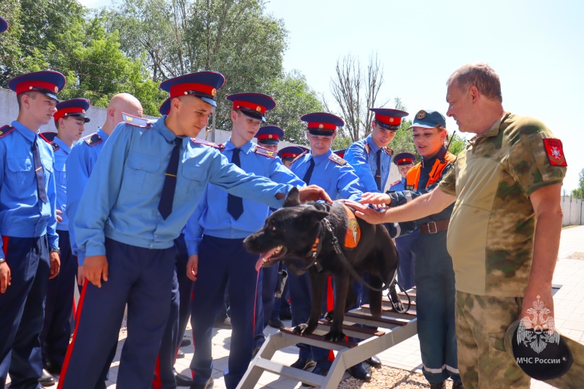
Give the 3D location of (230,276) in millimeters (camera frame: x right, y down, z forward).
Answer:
(-503, 666, 3781)

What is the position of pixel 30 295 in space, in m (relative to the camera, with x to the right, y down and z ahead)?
(-2.14, 0.83, 3.79)

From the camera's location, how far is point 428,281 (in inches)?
147

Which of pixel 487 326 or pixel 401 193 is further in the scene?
pixel 401 193

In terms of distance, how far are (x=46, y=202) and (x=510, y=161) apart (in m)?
3.44

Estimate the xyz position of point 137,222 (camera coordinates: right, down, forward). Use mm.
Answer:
(-922, 166, 2770)

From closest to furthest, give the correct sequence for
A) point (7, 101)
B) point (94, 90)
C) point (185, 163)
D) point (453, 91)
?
1. point (453, 91)
2. point (185, 163)
3. point (7, 101)
4. point (94, 90)

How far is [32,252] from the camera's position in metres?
3.62

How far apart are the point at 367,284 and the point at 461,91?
5.49 ft

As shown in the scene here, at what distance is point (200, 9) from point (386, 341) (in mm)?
30012

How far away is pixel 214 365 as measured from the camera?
4.73m

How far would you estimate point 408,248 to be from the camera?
6527 millimetres

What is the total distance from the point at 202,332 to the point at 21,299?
1.39 m

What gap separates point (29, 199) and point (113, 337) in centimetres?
159

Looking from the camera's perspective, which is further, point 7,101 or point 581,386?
point 7,101

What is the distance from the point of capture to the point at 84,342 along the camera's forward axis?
2.65 metres

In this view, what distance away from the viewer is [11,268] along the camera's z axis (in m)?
3.50

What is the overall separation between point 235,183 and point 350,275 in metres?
1.13

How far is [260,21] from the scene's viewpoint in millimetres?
29703

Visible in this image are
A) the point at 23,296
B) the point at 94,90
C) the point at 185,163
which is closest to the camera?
the point at 185,163

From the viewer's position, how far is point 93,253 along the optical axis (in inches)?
103

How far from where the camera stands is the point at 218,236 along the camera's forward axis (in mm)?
3812

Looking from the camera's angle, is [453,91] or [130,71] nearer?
[453,91]
